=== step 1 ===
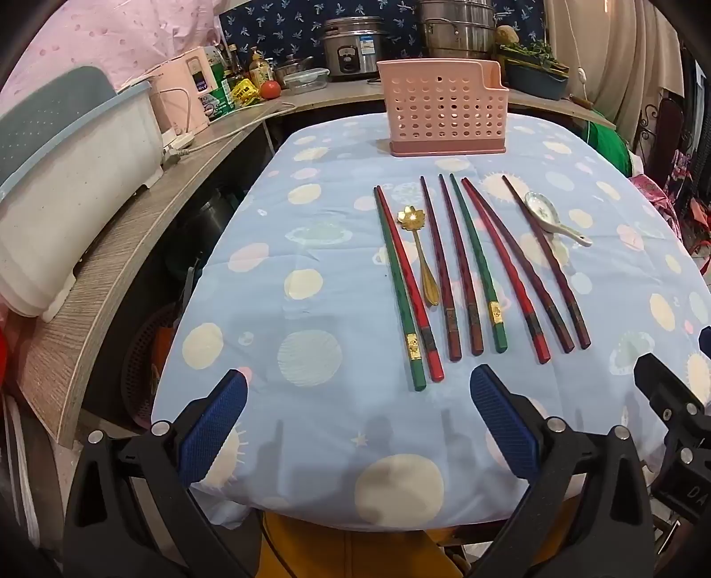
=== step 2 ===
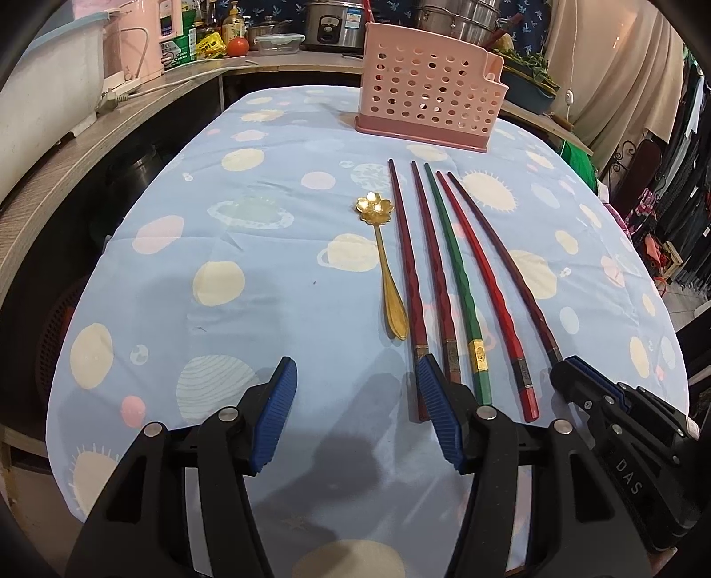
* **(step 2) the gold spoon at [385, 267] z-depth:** 17 centimetres
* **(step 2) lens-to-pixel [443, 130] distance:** 29 centimetres
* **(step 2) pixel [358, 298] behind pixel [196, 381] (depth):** 4 centimetres
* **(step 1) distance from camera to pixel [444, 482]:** 12 centimetres
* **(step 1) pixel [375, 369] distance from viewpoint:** 18 centimetres
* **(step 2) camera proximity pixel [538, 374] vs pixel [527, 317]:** pixel [538, 374]
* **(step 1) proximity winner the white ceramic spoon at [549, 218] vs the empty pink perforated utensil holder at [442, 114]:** the white ceramic spoon
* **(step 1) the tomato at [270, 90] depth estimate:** 72 centimetres
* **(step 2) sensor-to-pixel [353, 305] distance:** 16 centimetres
